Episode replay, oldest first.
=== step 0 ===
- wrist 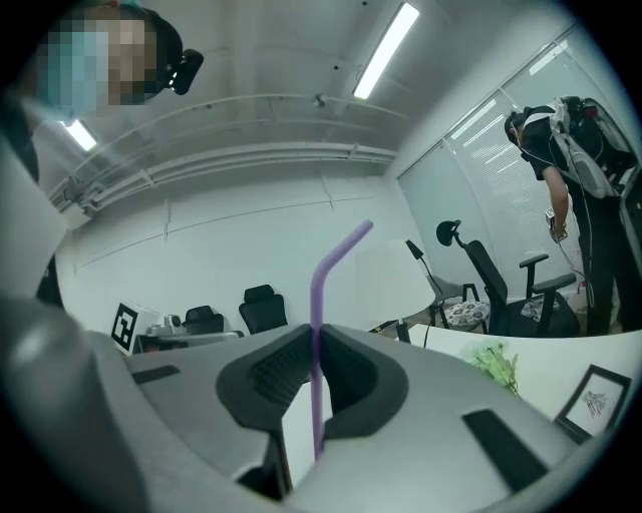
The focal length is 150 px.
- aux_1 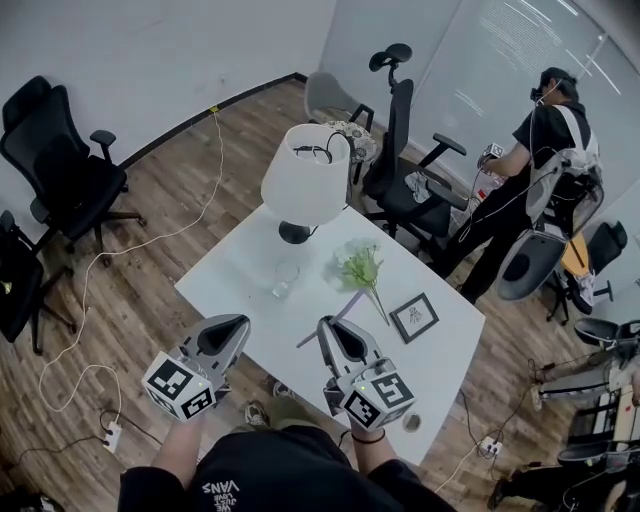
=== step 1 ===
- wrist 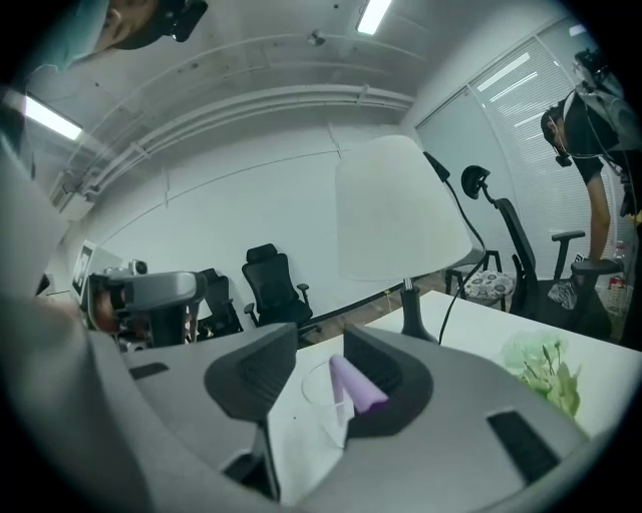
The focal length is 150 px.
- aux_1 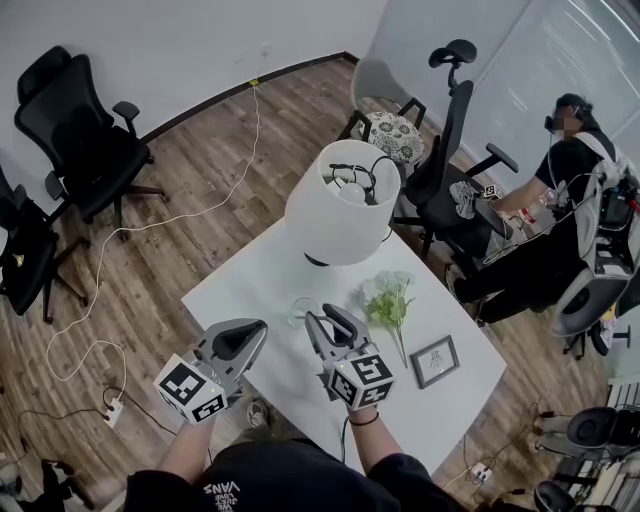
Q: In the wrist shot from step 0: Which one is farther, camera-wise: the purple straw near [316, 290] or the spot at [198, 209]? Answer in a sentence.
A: I think the spot at [198, 209].
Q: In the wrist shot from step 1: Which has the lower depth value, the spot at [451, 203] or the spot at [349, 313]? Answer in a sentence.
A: I'd say the spot at [451, 203].
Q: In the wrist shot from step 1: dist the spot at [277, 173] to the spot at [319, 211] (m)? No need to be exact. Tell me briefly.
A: About 0.7 m apart.
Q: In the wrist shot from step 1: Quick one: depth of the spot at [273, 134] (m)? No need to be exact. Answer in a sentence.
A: The spot at [273, 134] sits about 1.7 m away.
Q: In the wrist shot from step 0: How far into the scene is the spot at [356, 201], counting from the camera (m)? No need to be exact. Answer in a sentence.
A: The spot at [356, 201] sits about 2.5 m away.
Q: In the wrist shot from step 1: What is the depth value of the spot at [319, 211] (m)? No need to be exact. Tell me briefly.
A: 1.8 m from the camera.
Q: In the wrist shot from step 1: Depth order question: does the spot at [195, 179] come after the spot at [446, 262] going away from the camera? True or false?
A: True
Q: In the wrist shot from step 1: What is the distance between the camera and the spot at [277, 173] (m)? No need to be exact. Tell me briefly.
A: 1.7 m or so.
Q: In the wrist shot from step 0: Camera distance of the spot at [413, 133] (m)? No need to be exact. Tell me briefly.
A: Roughly 1.9 m.
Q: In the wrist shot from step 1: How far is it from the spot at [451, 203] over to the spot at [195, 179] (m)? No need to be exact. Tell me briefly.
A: Estimated: 2.5 m.
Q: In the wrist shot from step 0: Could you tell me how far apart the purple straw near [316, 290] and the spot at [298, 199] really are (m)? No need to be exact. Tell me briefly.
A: Estimated: 2.3 m.
